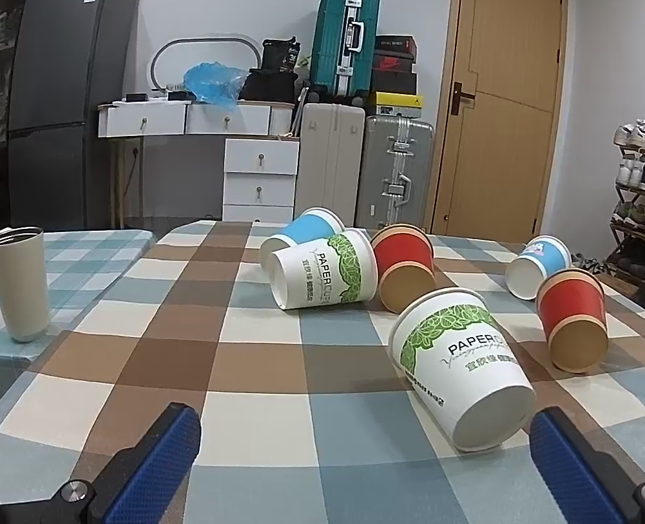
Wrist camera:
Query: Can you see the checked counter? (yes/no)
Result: Yes.
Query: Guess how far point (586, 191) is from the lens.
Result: Approx. 2.64 m.
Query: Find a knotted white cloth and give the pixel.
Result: The camera can't see the knotted white cloth from here.
